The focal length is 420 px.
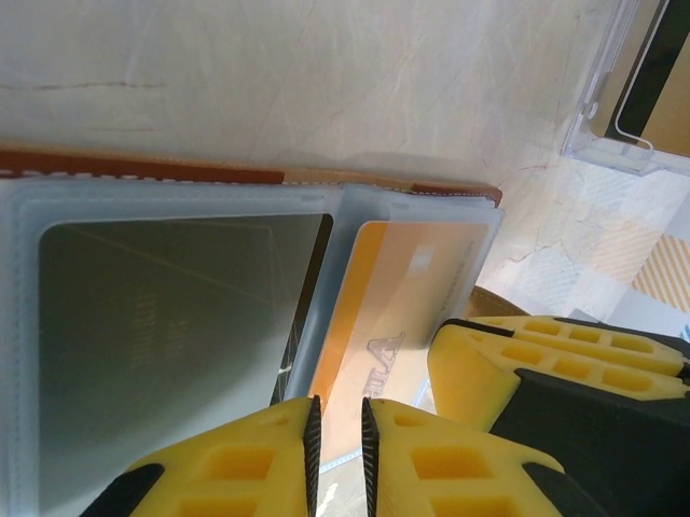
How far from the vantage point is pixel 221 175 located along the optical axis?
0.078 metres

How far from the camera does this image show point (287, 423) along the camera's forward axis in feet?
0.250

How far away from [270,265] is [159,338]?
24mm

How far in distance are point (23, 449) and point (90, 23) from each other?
0.066m

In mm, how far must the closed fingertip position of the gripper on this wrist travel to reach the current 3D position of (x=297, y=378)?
20

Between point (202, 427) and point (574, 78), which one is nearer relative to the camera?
point (202, 427)

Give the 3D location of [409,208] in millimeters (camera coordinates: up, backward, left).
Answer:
(12, -99, -16)

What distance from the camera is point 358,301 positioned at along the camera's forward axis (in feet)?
0.342

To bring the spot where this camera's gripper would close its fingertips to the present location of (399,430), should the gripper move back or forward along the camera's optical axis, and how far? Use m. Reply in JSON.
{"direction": "back", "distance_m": 0.020}

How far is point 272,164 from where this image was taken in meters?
0.085

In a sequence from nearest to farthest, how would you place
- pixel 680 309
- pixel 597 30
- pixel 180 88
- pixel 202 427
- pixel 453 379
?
pixel 180 88 < pixel 202 427 < pixel 453 379 < pixel 597 30 < pixel 680 309

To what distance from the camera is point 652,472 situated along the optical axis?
8.5cm

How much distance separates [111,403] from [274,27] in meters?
0.072

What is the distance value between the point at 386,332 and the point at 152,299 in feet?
0.223

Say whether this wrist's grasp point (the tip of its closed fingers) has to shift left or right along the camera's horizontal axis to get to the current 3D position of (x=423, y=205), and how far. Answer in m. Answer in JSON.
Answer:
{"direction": "right", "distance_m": 0.020}

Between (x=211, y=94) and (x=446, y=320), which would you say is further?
(x=446, y=320)

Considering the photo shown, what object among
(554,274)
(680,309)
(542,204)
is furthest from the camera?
(680,309)

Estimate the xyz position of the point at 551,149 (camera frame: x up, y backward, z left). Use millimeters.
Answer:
(46, -174, -88)

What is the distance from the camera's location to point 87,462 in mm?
77

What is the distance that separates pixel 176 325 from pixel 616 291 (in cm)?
56.1

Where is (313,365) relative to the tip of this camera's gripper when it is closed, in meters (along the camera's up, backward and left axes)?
(0.008, -0.015, 0.007)

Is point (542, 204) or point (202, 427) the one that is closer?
point (202, 427)

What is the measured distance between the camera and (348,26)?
82 millimetres

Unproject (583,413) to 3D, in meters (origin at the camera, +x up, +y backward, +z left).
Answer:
(-0.034, -0.092, -0.054)

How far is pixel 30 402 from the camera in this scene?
65 millimetres

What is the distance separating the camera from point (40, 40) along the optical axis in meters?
0.053
